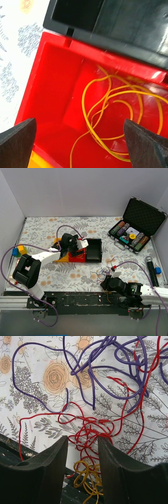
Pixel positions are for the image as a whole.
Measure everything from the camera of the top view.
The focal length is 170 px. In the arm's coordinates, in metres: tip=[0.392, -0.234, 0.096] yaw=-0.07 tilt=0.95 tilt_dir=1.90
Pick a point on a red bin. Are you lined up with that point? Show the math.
Red bin: pixel (55, 84)
Where the gripper would land if it went straight down: (107, 115)
Offset right in the picture ≈ -0.051 m
Offset up in the picture ≈ 0.038 m
Picture right, in the arm's axes = (cos(yaw), sin(yaw)) = (cos(-0.07), sin(-0.07)) = (0.998, -0.070)
Picture up, in the arm's axes = (-sin(yaw), cos(yaw)) = (0.070, 0.998)
Move = offset right × picture right + offset up × picture up = -0.051 × (0.998, -0.070) + 0.038 × (0.070, 0.998) = (-0.048, 0.041) m
Goal = tip + move = (0.392, -0.234) + (-0.048, 0.041) = (0.344, -0.193) m
Distance to move = √((-0.048)² + 0.041²) = 0.063 m
Lined up (within 0.02 m)? 0.063 ≥ 0.02, so no
